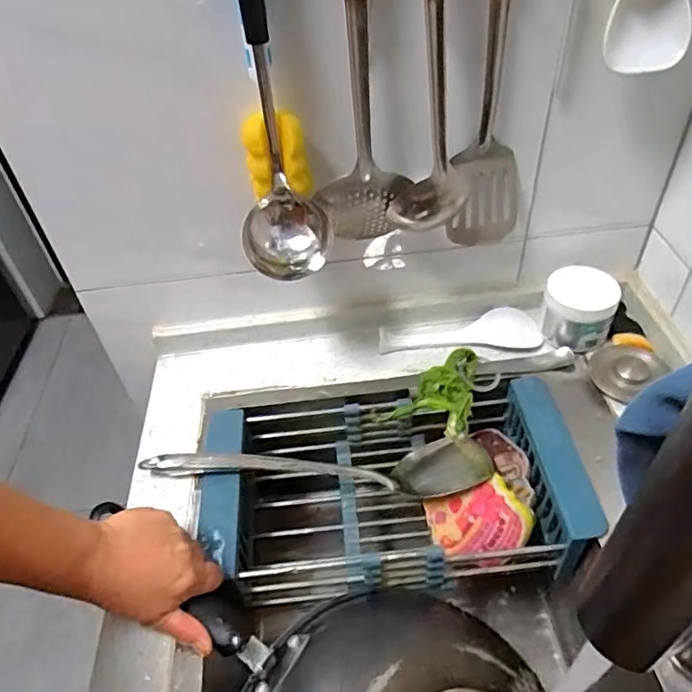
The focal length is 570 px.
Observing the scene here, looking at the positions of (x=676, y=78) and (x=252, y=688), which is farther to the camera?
(x=676, y=78)

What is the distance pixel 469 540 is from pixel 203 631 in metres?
0.268

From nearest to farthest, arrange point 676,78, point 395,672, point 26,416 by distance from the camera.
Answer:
1. point 395,672
2. point 676,78
3. point 26,416

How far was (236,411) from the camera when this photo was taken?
64.6 cm

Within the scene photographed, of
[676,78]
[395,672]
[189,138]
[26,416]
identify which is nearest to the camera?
[395,672]

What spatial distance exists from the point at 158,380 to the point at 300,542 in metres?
0.261

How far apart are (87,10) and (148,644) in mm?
528

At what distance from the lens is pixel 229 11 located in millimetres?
504

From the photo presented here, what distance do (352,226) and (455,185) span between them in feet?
0.377

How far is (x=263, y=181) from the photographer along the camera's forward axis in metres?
0.536

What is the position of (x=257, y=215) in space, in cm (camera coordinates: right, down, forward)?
(-8.4, -12.4, 53.6)

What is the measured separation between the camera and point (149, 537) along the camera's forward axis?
459 mm

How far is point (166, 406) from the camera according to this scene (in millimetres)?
657

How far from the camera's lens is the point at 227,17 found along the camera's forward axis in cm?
50.9

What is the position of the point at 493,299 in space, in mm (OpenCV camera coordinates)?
(186, -59, 712)

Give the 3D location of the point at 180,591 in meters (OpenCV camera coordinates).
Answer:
(-0.131, 0.194, 0.449)

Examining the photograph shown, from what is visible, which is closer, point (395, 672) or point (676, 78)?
point (395, 672)

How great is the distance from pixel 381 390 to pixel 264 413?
0.138 metres

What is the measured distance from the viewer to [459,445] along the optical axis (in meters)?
0.650

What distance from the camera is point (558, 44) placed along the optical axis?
0.508 metres

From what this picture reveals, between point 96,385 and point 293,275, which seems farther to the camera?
point 96,385

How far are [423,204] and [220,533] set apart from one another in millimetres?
377

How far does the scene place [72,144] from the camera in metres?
0.641
